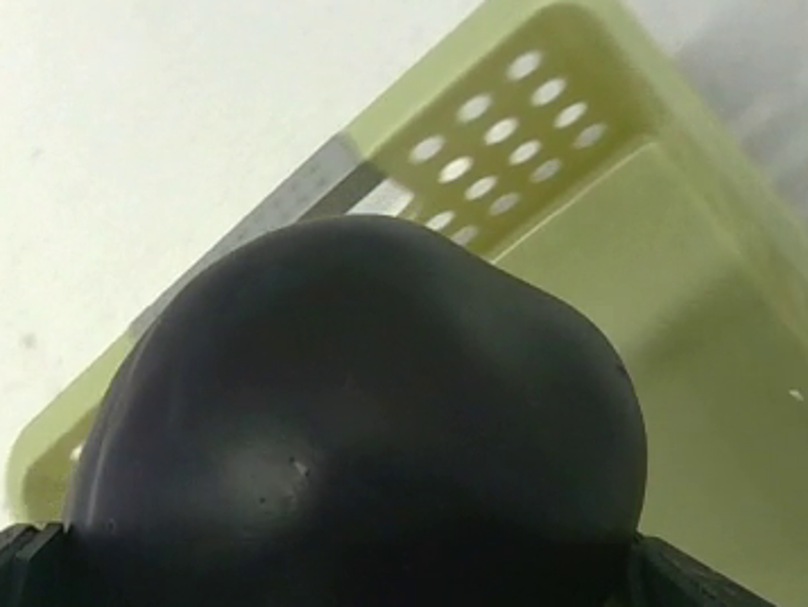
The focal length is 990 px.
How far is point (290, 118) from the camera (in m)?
0.346
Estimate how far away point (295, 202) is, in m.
0.244
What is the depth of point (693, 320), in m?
0.273
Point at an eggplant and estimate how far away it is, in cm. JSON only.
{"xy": [356, 494], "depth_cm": 11.3}
